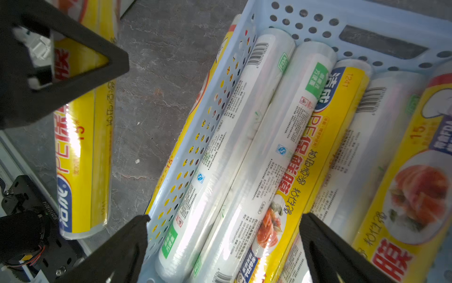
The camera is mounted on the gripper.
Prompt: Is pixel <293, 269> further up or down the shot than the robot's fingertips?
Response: down

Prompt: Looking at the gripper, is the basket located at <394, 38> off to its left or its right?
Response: right

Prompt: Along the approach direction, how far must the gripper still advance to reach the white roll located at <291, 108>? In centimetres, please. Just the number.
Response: 10.5

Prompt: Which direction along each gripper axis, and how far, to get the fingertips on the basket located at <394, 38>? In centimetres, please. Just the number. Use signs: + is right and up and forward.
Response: [+15.3, +9.8, +10.2]

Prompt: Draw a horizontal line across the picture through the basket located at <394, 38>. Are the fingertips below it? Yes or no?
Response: yes

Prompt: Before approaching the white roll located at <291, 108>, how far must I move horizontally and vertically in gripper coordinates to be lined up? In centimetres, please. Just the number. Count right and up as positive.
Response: [+7.3, +3.7]

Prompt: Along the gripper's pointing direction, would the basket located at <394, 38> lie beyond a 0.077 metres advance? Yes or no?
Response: yes

